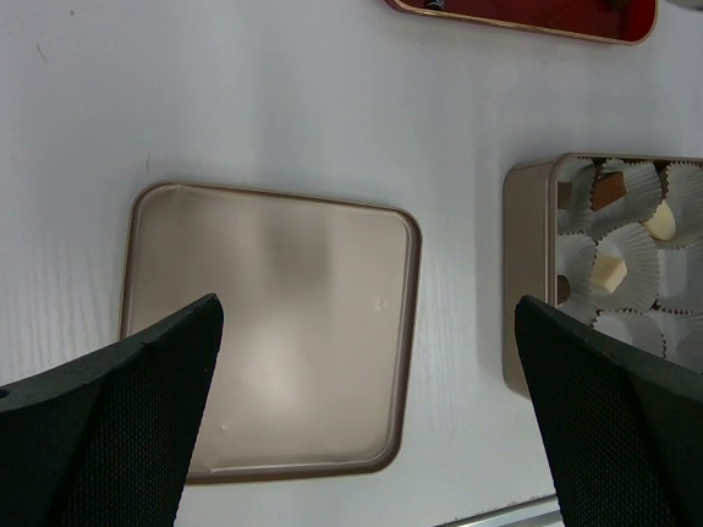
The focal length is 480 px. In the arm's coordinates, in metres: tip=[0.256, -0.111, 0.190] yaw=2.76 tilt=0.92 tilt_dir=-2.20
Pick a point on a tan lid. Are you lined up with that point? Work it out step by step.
Tan lid: at (274, 328)
Where the gripper would land if it went straight down: (287, 278)
Error right in the image: about -0.008 m
Error up in the image: about -0.033 m
Image right, in the arm's axes = (cos(yaw), sin(yaw)) = (cos(2.76), sin(2.76)) = (-0.928, 0.372)
Image up, in the arm's axes = (-sin(yaw), cos(yaw)) = (-0.372, -0.928)
Move = error right * image right + error up * image up = -0.008 * (-0.928, 0.372) + (-0.033) * (-0.372, -0.928) = (0.020, 0.028) m
Target = tip + move = (0.256, -0.111) + (0.020, 0.028) = (0.276, -0.083) m
Distance to move = sqrt(0.020^2 + 0.028^2) = 0.034 m
Lined up (within 0.02 m)? 0.034 >= 0.02, so no
